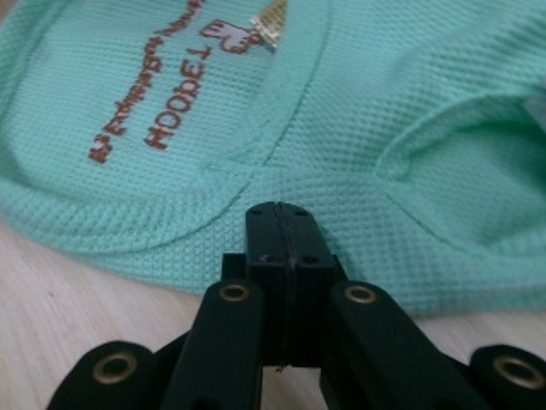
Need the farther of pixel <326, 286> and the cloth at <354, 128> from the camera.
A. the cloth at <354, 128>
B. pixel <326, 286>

A

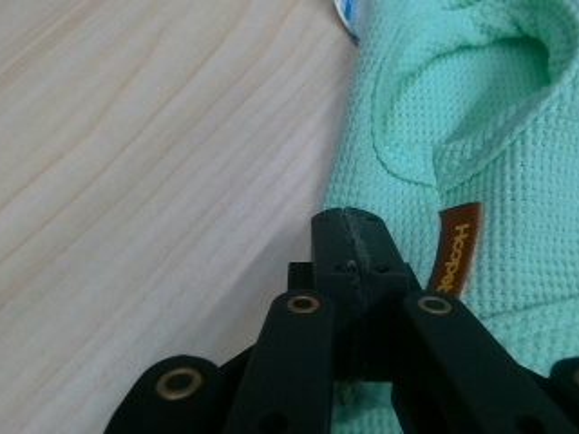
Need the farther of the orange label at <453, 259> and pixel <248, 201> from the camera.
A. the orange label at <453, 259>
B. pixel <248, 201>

B

